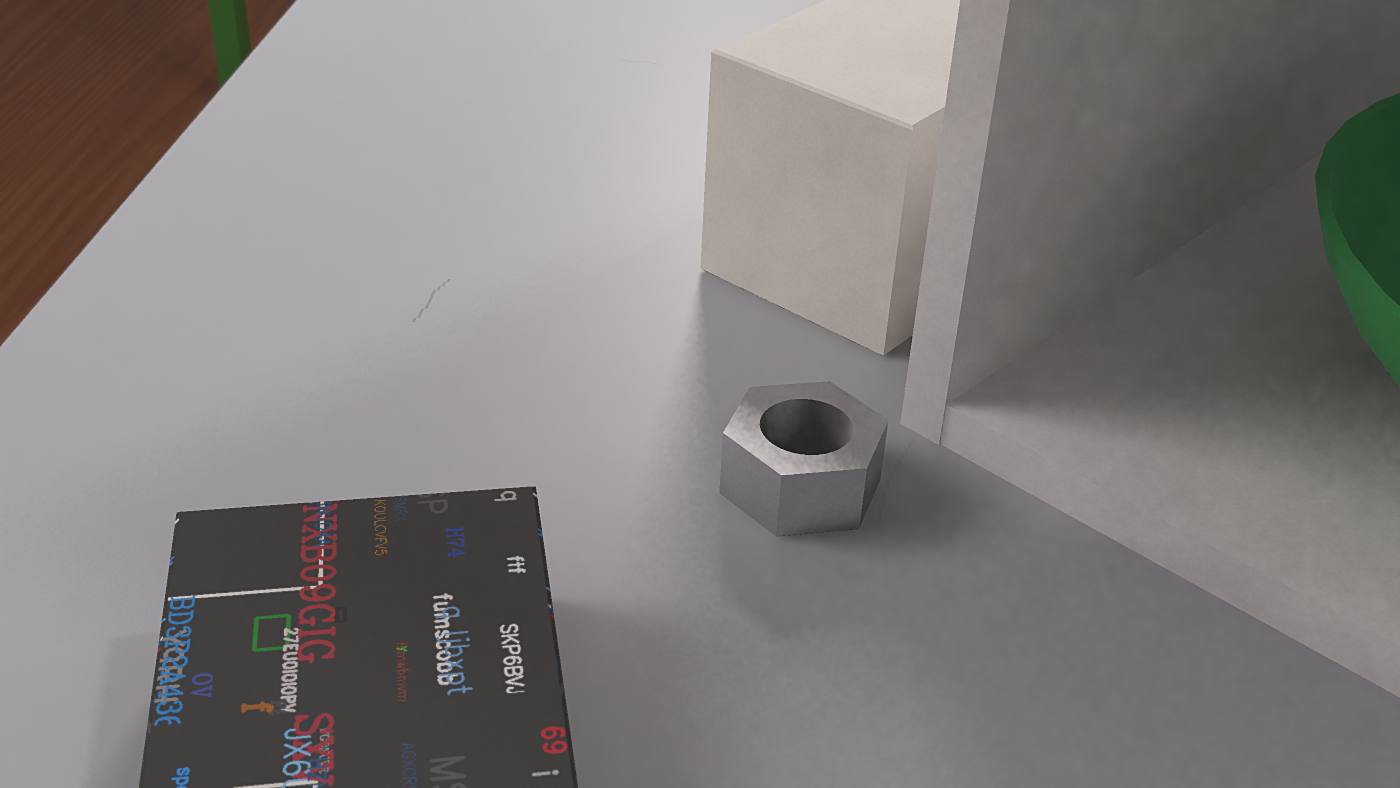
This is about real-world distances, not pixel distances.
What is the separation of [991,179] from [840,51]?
3.05 inches

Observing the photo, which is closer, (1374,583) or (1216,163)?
(1374,583)

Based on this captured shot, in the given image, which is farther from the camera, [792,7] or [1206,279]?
[792,7]

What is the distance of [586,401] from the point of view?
0.390 metres

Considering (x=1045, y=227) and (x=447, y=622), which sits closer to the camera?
(x=447, y=622)

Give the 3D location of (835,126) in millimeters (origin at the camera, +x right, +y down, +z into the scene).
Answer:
(32, -63, 388)

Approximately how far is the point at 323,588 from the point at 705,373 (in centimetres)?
13.6

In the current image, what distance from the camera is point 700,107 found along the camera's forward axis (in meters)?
0.522

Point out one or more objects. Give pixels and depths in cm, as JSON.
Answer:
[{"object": "nut", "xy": [799, 479], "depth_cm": 34.4}]

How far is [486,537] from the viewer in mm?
303

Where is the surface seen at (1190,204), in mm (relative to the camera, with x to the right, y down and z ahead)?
(129, -50, 431)

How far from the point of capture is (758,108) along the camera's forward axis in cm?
40.2

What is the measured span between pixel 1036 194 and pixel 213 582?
0.631 ft

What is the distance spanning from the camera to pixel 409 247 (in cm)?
44.4

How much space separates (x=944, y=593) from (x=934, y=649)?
0.67 inches

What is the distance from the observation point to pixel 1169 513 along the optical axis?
34.6 centimetres

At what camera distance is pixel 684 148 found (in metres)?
0.498

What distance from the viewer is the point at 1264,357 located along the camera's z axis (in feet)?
1.302
